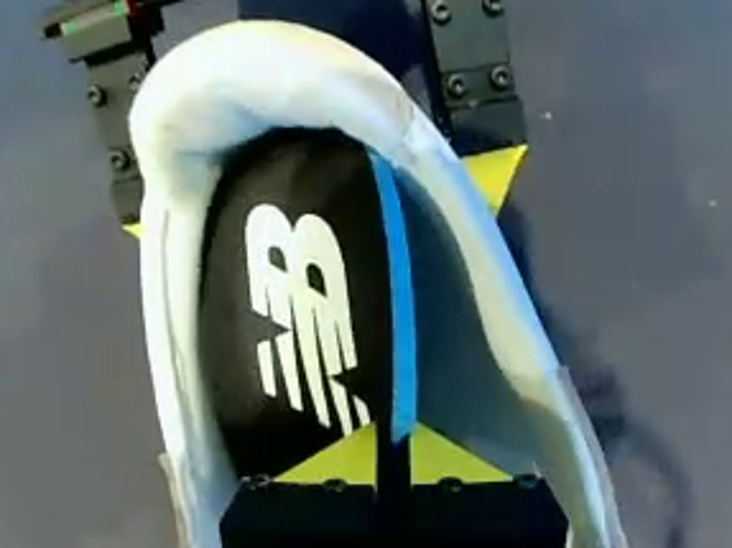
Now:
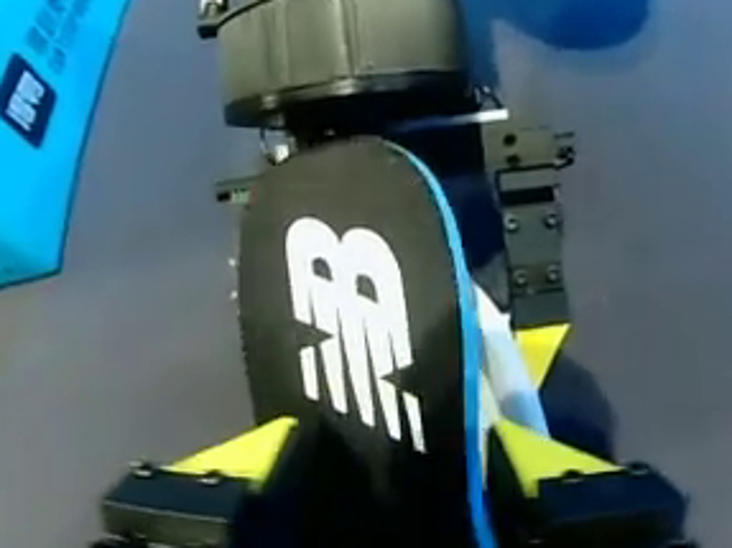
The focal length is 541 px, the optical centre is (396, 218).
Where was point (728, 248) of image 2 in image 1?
[691, 57]
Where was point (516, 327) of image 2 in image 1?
[462, 153]
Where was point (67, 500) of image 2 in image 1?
out of view
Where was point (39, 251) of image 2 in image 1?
out of view
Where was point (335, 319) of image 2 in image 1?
moved
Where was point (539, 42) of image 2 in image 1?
out of view
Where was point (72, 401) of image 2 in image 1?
out of view
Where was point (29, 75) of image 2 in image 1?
out of view
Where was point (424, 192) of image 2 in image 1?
moved
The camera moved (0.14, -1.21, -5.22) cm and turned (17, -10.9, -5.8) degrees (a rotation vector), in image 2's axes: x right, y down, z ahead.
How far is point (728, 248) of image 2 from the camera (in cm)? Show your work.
Same point in image 1: (691, 57)
Lens distortion: too large to triangulate
Depth by eye: about 23.5 cm
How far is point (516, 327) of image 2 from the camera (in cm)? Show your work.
Same point in image 1: (462, 153)
Lens distortion: small
With the camera's turn undone = (462, 153) rotated by (-17, 10.9, 5.8) degrees = (570, 329)
Parallax in x = 570 - 516 = 54 px
Pixels from centre = 570 - 396 = 174 px
Depth = (focal length * move right - pixels from centre * move ahead) / parallax = (541 * 0.14 - 174 * (-5.22)) / 54 = (75.74 - (-908.28)) / 54 = 984.02 / 54 = 18.2 cm
